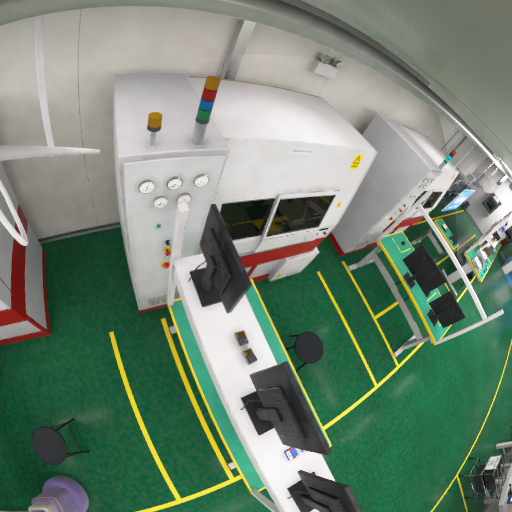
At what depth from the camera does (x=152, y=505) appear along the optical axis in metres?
1.39

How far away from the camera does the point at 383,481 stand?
206.9 centimetres

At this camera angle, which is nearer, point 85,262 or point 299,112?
point 299,112

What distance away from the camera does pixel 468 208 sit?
8.14 meters

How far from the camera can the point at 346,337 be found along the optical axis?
3060 millimetres

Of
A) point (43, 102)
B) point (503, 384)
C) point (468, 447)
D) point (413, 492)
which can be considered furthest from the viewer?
point (503, 384)

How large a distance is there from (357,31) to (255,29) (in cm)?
186.3

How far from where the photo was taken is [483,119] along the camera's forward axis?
18.0 centimetres

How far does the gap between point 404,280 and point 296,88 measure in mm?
2570

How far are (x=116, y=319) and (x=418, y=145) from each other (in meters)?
4.04

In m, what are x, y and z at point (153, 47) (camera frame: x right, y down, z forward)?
(-0.738, -1.502, 1.309)

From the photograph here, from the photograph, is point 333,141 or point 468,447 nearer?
point 333,141

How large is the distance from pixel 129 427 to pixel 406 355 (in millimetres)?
3739

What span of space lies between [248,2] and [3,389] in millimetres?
3144

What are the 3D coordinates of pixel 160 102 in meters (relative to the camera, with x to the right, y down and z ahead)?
(-0.511, -0.821, 1.135)

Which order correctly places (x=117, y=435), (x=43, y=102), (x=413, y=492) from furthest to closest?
1. (x=413, y=492)
2. (x=117, y=435)
3. (x=43, y=102)

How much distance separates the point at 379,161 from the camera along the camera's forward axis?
276.3cm

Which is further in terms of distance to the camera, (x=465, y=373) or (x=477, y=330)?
(x=477, y=330)

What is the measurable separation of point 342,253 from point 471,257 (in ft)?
11.45

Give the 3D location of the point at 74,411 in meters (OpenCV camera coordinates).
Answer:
(-1.669, 1.430, 1.628)

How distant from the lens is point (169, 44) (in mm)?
1342

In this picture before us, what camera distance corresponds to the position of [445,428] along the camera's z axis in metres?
2.71

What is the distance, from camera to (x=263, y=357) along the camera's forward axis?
45.68 inches
